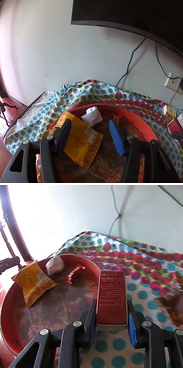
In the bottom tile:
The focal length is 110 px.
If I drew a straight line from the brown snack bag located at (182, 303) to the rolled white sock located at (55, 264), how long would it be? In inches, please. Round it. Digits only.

13

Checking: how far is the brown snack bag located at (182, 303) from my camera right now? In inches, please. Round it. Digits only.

5

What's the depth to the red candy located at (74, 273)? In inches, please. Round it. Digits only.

12

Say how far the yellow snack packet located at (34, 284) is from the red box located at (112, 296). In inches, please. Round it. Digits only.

11

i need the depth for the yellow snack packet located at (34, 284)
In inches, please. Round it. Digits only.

12

